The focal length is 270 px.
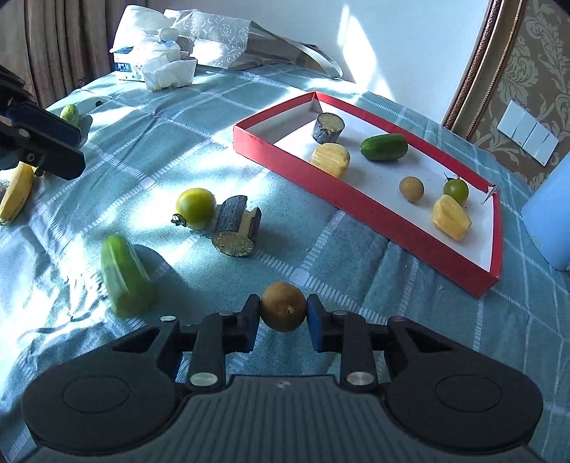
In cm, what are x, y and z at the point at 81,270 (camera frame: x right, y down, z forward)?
(-16.9, 2.8, 17.6)

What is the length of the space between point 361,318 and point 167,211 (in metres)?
0.197

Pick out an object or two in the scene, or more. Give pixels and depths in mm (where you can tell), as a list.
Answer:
- banana [16,192]
- small round brown fruit [281,303]: 133 mm

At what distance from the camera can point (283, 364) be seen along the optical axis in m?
0.163

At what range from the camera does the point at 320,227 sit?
0.778ft

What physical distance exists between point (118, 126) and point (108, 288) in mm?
282

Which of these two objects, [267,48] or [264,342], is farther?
[267,48]

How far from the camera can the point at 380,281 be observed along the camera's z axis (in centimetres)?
21.3

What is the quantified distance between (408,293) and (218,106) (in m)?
0.357

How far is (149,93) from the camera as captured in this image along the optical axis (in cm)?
38.6

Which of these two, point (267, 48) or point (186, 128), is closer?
point (186, 128)

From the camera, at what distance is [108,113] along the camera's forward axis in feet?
1.100

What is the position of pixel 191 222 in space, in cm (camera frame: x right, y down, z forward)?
(-7.3, -1.2, 20.5)

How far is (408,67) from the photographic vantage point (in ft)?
1.804

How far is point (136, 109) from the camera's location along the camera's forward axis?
1.130 feet

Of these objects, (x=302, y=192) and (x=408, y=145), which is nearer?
(x=302, y=192)

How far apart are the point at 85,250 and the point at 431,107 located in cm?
79.8

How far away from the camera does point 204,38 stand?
0.447m
